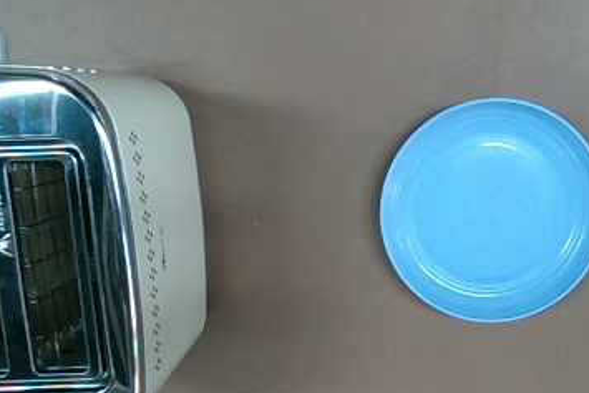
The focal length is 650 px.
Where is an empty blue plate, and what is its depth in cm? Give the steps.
Position in the image: (495, 208)
Edge pixels: (493, 98), (493, 322)
Apparent span = 322 - 98 = 224 px
Physical span ≈ 19.9 cm
Depth = focal length · physical span / apparent span = 650 · 19.9 / 224 = 57.7 cm
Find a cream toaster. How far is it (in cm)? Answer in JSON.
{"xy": [35, 254], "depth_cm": 40.8}
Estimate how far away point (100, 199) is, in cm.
39.2
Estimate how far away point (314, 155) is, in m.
0.569
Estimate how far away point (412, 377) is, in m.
0.612
